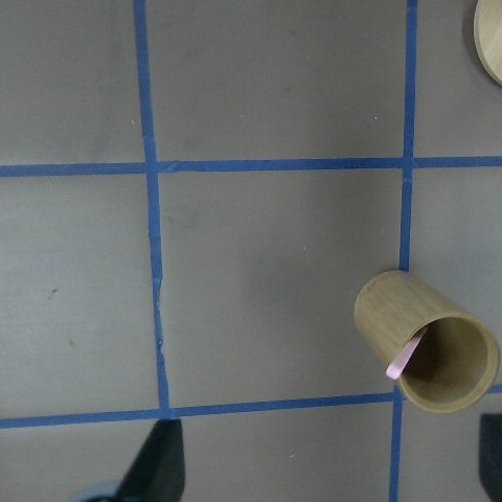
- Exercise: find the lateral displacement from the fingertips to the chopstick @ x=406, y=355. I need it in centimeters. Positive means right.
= 7.4
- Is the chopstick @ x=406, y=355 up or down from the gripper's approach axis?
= down
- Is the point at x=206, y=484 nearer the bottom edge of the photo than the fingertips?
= yes
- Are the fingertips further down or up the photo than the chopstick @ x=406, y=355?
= down
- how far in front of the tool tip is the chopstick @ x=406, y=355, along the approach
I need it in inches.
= 8.0
